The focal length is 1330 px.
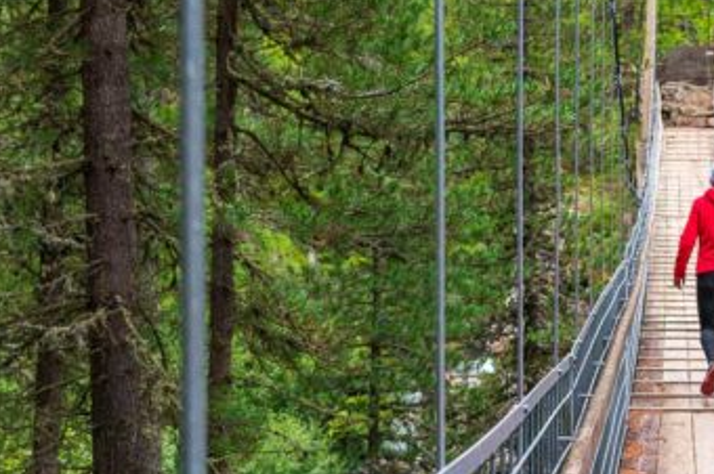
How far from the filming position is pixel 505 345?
1609 centimetres

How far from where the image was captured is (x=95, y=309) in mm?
6953

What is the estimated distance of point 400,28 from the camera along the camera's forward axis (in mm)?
9146

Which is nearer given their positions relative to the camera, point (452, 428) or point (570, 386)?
point (570, 386)

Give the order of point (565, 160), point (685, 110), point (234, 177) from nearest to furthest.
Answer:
point (234, 177) < point (565, 160) < point (685, 110)

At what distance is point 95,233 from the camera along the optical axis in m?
6.98

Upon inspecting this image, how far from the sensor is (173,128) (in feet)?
26.5

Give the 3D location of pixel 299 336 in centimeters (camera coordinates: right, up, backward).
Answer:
(-39, -67, -897)

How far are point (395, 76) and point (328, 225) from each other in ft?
3.67

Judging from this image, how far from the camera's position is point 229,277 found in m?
8.31

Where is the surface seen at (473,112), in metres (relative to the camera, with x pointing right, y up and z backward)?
(0.93, 0.99, -10.52)

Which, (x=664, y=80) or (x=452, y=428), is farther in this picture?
(x=664, y=80)

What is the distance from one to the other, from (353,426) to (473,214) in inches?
155

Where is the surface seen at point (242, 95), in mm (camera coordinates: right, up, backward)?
(-798, 992, -9355)

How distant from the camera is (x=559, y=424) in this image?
4.39m

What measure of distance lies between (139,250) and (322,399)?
12.7 feet

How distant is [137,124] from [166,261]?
4.03 ft

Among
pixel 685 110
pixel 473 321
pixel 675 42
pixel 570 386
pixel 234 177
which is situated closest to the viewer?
pixel 570 386

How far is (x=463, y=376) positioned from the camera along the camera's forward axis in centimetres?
1548

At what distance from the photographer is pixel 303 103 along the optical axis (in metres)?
8.65

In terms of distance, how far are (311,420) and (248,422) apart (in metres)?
4.94

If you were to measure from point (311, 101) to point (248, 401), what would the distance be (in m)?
2.38
